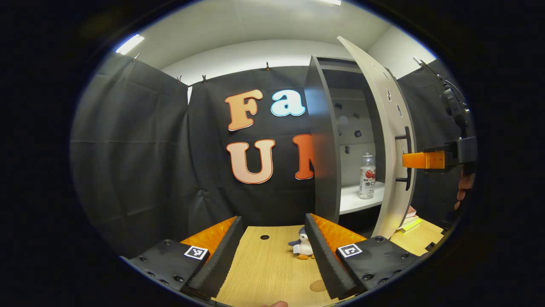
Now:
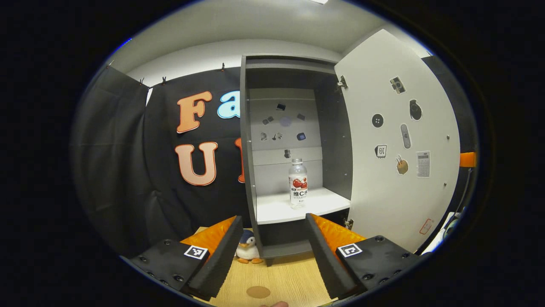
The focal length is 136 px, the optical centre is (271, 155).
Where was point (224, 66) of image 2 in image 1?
[268, 65]
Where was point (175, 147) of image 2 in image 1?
[227, 145]
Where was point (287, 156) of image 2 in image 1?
[347, 152]
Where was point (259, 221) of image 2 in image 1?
[339, 212]
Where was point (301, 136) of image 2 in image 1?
[358, 133]
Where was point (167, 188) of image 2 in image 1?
[214, 187]
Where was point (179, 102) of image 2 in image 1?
[227, 100]
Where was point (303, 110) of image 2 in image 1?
[357, 109]
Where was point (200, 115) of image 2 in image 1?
[253, 113]
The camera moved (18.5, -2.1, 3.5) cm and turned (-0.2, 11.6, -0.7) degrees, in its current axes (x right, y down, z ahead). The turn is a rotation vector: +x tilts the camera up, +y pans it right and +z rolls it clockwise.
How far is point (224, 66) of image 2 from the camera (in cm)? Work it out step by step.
Match in image 1: (268, 65)
Lens distortion: too large to triangulate
Depth by eye ≈ 82.2 cm
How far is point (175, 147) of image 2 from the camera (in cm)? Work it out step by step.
Match in image 1: (227, 145)
Lens distortion: too large to triangulate
Depth by eye ≈ 76.1 cm
